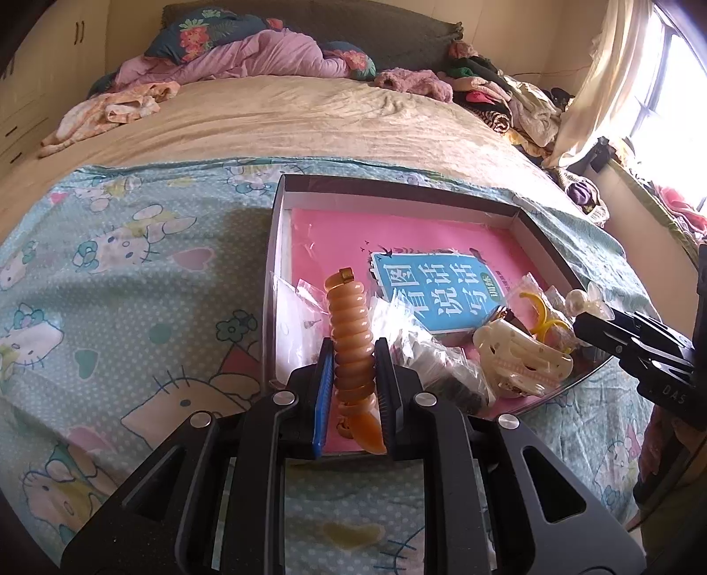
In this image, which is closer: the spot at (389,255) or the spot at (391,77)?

the spot at (389,255)

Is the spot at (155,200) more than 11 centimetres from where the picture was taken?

yes

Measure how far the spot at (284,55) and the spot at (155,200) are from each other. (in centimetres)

about 117.0 centimetres

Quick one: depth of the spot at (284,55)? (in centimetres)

about 90.0 centimetres

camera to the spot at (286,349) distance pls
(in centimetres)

about 13.1 centimetres

